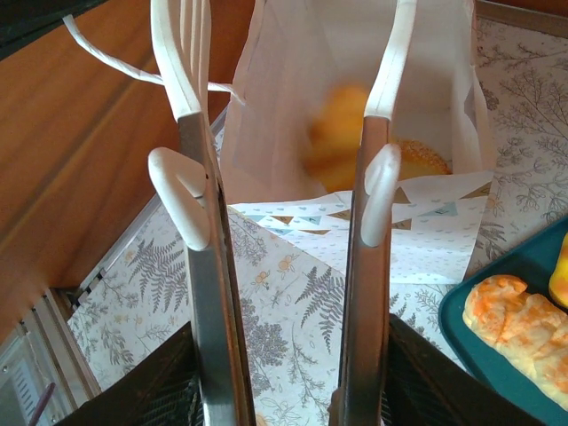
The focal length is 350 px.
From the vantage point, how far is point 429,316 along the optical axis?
34.5 cm

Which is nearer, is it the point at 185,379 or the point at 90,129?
the point at 185,379

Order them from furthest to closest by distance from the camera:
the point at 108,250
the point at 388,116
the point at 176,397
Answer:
the point at 108,250 > the point at 388,116 > the point at 176,397

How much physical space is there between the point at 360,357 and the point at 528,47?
471mm

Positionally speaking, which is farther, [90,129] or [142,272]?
[142,272]

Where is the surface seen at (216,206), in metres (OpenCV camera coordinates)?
(-0.016, -0.002, 0.082)

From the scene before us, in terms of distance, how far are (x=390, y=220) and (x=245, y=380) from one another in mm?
49

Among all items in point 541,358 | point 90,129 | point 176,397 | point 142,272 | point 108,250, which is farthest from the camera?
point 108,250

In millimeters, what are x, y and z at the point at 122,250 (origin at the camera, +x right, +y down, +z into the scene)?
(-266, 56, 563)

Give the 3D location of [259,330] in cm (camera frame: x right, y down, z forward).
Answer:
(-3.1, 13.7, 41.4)

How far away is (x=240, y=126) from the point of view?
0.603 ft

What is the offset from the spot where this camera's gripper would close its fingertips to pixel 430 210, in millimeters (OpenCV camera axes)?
(59, -34, 48)

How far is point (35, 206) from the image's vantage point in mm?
487

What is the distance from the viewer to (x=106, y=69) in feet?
1.480

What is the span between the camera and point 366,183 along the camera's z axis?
8.2cm

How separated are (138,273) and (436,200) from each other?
1.594 ft

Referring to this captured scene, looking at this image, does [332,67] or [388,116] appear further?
[332,67]

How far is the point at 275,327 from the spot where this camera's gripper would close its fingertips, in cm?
32.7

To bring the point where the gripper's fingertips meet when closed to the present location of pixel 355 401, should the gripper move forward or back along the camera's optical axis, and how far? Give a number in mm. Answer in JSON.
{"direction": "back", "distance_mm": 21}

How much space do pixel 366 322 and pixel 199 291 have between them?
0.038 meters

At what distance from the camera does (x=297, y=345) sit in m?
0.389

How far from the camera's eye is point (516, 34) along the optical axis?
0.405m

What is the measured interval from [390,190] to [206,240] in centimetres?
4.3

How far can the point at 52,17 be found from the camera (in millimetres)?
148

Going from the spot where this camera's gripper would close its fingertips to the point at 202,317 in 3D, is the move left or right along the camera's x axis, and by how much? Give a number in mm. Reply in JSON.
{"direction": "left", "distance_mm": 20}

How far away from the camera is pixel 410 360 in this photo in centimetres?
6.8

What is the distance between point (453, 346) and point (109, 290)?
48.0 cm
